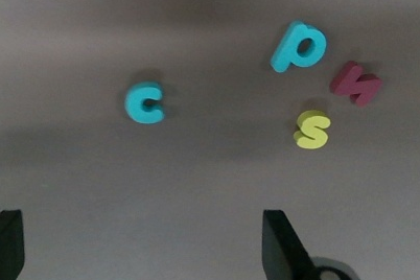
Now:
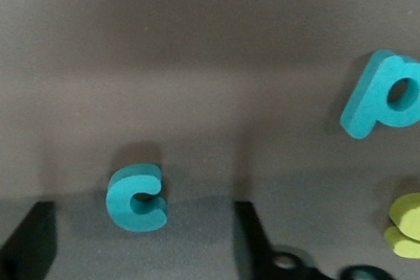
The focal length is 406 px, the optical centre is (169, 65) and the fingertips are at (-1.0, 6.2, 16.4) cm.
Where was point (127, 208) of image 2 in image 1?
[138, 108]
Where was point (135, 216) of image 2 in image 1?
[143, 113]
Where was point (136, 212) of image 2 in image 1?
[144, 110]
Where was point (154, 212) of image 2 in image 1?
[155, 111]
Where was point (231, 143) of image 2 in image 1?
[205, 73]
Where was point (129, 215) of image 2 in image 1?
[138, 112]
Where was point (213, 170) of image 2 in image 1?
[193, 89]
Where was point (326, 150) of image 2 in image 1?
[261, 79]
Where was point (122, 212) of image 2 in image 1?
[135, 110]
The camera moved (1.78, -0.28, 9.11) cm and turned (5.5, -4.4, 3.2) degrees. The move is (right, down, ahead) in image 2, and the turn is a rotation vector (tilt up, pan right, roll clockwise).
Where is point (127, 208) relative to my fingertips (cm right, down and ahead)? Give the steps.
Match in image 1: (138, 108)
Lens distortion: small
Without the rotation = (138, 108) rotated by (-5.5, 4.4, -3.2) degrees = (173, 149)
Parallax in y = 149 − 208 = -59 px
Pixels from centre = 149 − 65 = 84 px
Depth = (focal length × move down − pixels from centre × move ahead) ÷ parallax = (406 × (-0.28) − 84 × 9.11) ÷ (-59) = (-113.68 − 765.24) ÷ (-59) = -878.92 ÷ (-59) = 14.9 cm
Right of the camera = (x − centre x) × depth ÷ focal length = (127 − 169) × 14.9 ÷ 406 = -1.5 cm
Down from the camera = (y − centre y) × depth ÷ focal length = (208 − 65) × 14.9 ÷ 406 = 5.2 cm
From the fingertips = (right, down, depth) − fingertips = (-1.5, 5.2, 14.9) − (-1.0, 6.2, 16.4) = (-0.5, -1.0, -1.5) cm
If I closed now, would that point be between the fingertips? maybe
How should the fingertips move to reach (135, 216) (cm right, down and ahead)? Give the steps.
Match in image 1: (143, 113)
Lens distortion: small
Without the rotation = (143, 113) rotated by (-5.5, 4.4, -3.2) degrees = (178, 154)
Parallax in y = 154 − 216 = -62 px
Pixels from centre = 154 − 65 = 89 px
Depth = (focal length × move down − pixels from centre × move ahead) ÷ parallax = (406 × (-0.28) − 89 × 9.11) ÷ (-62) = (-113.68 − 810.79) ÷ (-62) = -924.47 ÷ (-62) = 14.9 cm
Right of the camera = (x − centre x) × depth ÷ focal length = (135 − 169) × 14.9 ÷ 406 = -1.2 cm
Down from the camera = (y − centre y) × depth ÷ focal length = (216 − 65) × 14.9 ÷ 406 = 5.5 cm
From the fingertips = (right, down, depth) − fingertips = (-1.2, 5.5, 14.9) − (-1.0, 6.2, 16.4) = (-0.2, -0.7, -1.5) cm
If I closed now, would that point be between the fingertips? yes
